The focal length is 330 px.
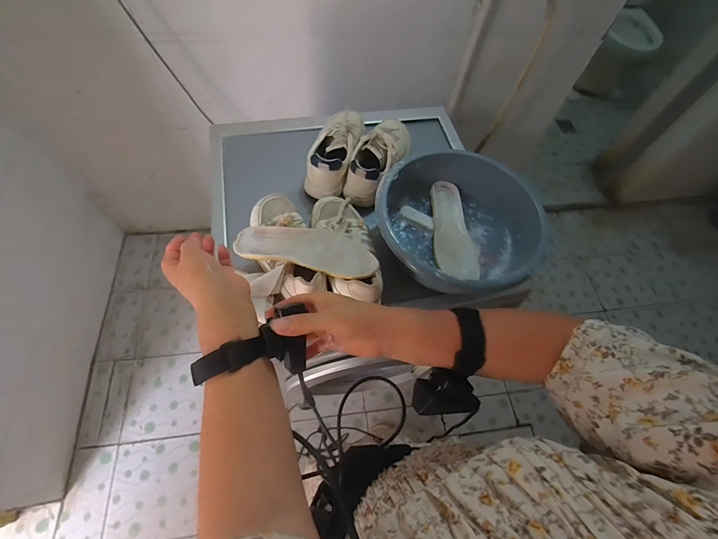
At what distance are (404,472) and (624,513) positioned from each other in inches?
9.23

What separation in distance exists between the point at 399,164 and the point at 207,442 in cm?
52.0

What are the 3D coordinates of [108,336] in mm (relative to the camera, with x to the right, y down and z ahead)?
(-1023, 274, 1333)

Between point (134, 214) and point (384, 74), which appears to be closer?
point (384, 74)

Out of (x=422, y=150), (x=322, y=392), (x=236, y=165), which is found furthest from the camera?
(x=322, y=392)

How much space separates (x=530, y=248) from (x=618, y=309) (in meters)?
1.326

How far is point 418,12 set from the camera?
0.978 m

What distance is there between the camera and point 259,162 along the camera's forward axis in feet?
2.317

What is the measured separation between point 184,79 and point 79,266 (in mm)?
846

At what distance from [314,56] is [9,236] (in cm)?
113.5

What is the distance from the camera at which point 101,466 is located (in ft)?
3.699

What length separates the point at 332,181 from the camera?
0.668 m

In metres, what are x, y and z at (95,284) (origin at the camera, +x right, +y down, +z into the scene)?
(-1.071, 0.059, 1.327)

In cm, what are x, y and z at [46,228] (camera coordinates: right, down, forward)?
(-111.7, -14.7, 116.6)

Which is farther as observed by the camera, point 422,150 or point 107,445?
point 107,445

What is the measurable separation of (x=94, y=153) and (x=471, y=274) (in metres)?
1.384

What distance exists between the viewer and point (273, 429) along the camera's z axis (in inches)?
11.81

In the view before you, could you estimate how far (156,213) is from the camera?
4.845 ft

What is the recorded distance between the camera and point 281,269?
520 millimetres

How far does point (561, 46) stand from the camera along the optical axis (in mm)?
1070

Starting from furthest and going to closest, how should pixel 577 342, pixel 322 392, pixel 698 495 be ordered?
pixel 322 392 → pixel 577 342 → pixel 698 495

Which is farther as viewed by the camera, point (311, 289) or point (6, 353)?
point (6, 353)

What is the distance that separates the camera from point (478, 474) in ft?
0.907
